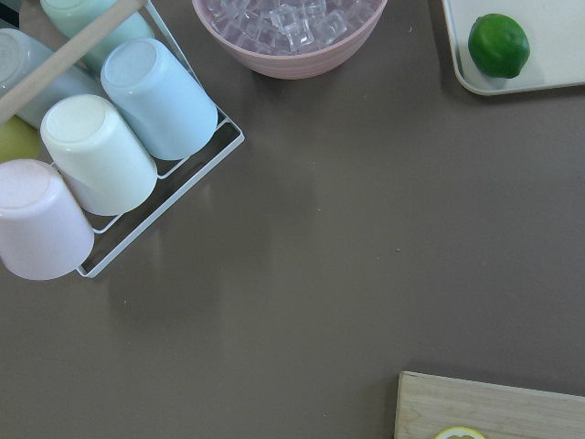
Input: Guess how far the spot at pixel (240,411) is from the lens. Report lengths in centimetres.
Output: 40.5cm
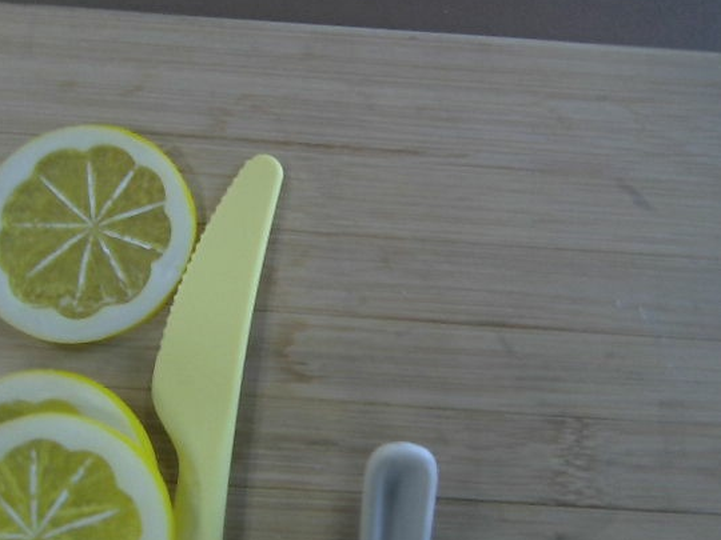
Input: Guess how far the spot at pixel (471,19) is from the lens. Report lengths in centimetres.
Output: 19.3cm
